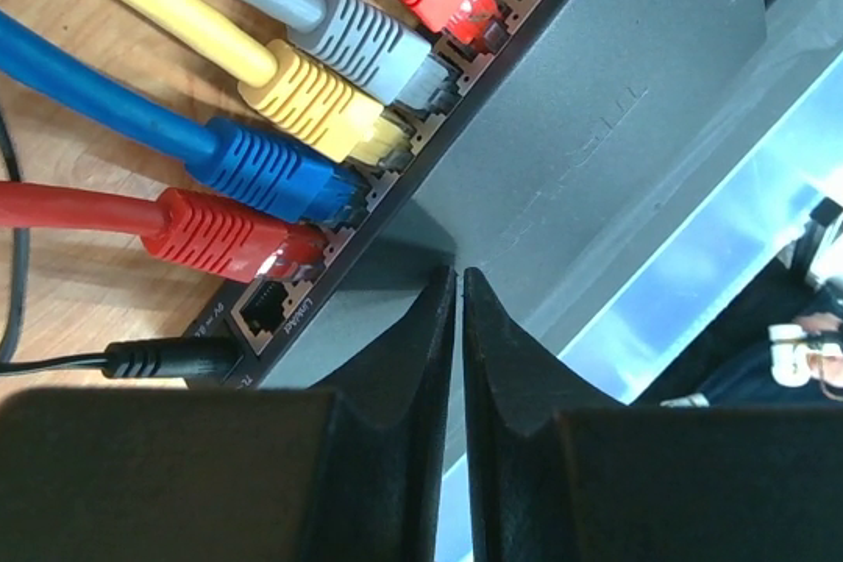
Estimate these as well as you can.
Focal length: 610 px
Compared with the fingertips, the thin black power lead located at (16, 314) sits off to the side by 7.5 cm left.
